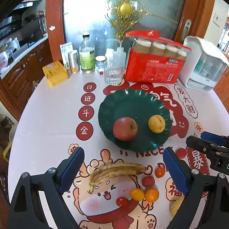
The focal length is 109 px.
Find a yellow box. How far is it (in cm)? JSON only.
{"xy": [55, 73], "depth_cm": 39.6}
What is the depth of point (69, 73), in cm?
47.4
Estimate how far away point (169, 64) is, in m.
0.397
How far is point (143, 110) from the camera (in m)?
0.372
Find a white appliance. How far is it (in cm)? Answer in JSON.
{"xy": [205, 65], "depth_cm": 38.7}
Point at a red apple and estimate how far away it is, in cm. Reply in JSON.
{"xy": [125, 129], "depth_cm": 26.8}
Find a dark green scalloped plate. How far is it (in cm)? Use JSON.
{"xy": [123, 103], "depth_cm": 37.9}
